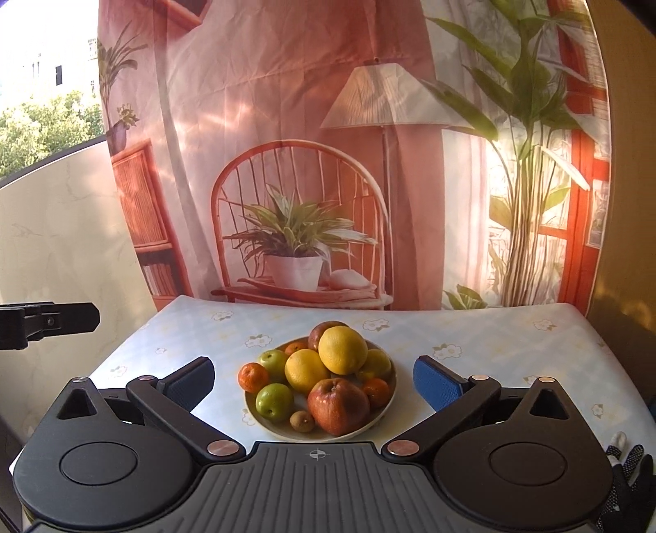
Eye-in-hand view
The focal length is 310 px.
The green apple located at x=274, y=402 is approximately 2 inches in width.
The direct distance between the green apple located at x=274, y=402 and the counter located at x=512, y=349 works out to 14 inches.
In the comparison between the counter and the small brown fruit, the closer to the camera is the small brown fruit.
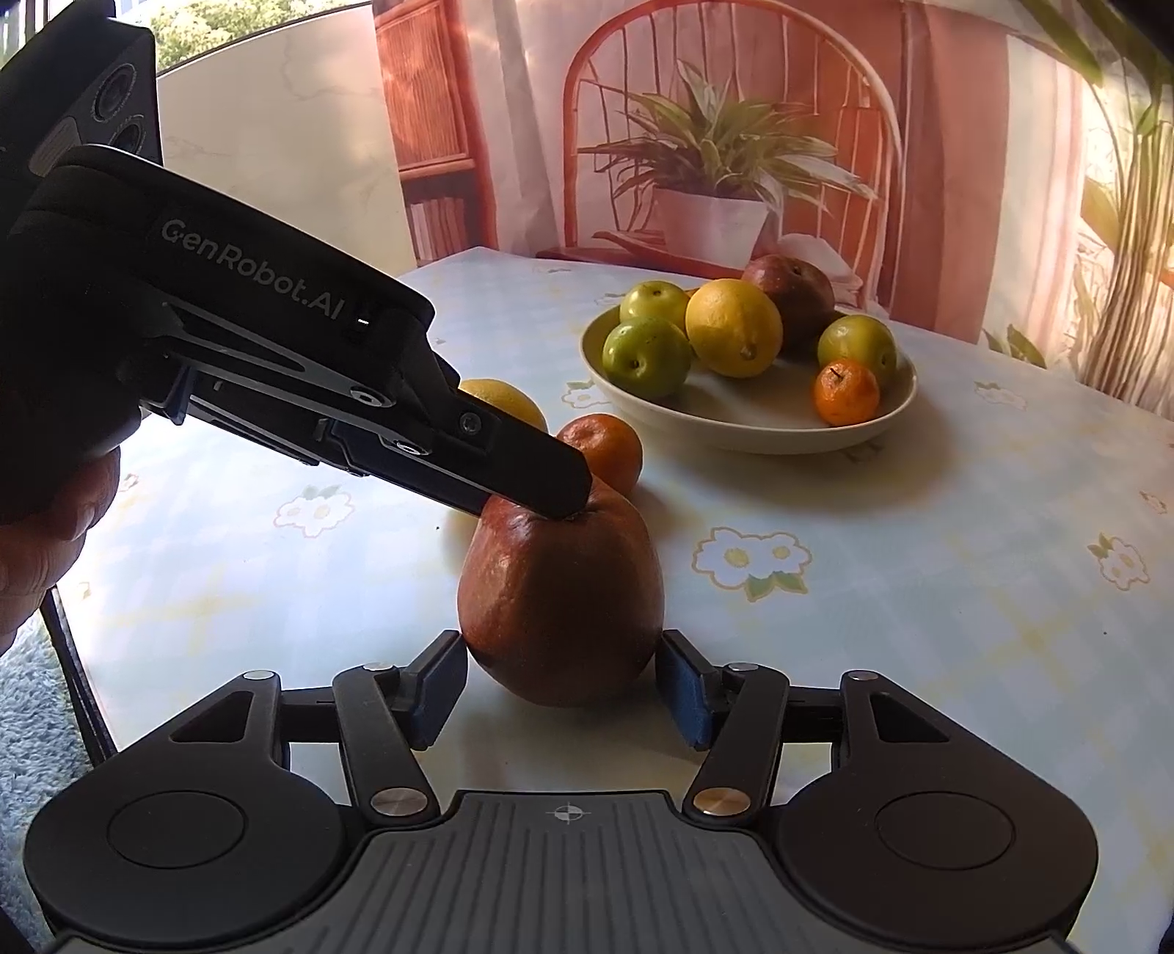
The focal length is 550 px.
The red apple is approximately 2 inches in width.
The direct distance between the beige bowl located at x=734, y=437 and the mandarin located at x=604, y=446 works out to 2 inches.
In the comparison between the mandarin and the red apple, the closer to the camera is the red apple.
